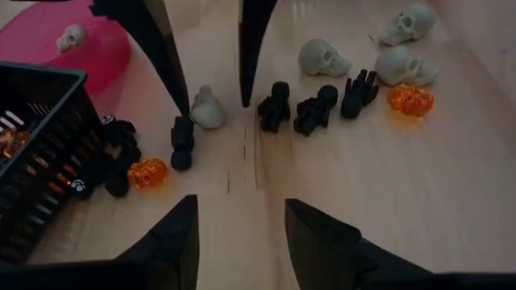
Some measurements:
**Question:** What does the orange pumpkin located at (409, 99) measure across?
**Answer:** 15 millimetres

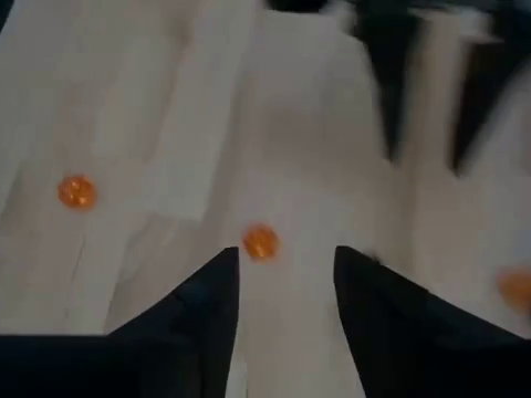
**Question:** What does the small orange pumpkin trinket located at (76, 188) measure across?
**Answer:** 25 millimetres

